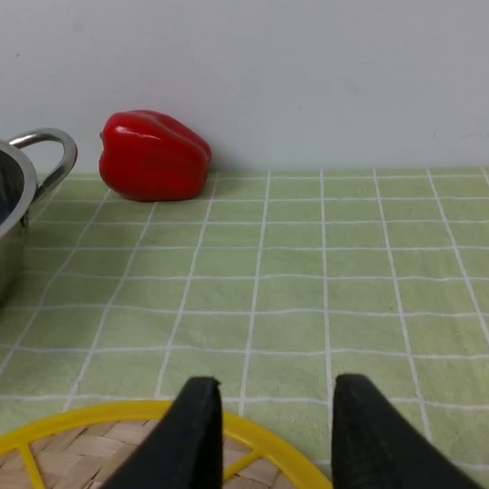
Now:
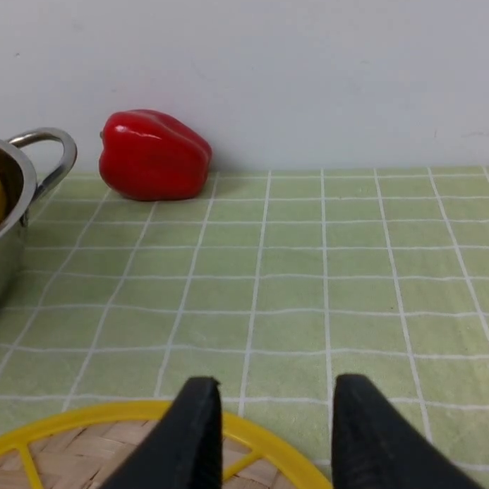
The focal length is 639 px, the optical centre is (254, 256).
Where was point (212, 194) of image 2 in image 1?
[212, 195]
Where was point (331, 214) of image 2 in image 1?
[331, 215]
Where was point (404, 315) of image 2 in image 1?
[403, 316]
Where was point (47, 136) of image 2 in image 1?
[48, 137]
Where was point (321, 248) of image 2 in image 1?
[320, 248]
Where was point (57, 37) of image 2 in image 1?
[57, 38]
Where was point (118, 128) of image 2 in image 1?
[118, 128]
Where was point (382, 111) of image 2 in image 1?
[382, 112]
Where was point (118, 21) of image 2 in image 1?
[118, 22]
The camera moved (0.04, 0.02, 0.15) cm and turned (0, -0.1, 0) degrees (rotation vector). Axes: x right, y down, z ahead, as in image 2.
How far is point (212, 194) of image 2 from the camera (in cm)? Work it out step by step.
Same point in image 1: (212, 195)
Lens distortion: small
With the camera's turn undone = (212, 195) rotated by (0, 0.1, 0) degrees = (213, 195)
Disparity in x = 213 - 212 = 1 px, too small to triangulate
Estimated depth: about 56.5 cm
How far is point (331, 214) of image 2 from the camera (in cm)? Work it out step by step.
Same point in image 1: (331, 215)
Lens distortion: small
With the camera's turn undone = (331, 215) rotated by (0, 0.1, 0) degrees = (332, 215)
Disparity in x = 332 - 331 = 1 px, too small to triangulate
Estimated depth: about 52.1 cm
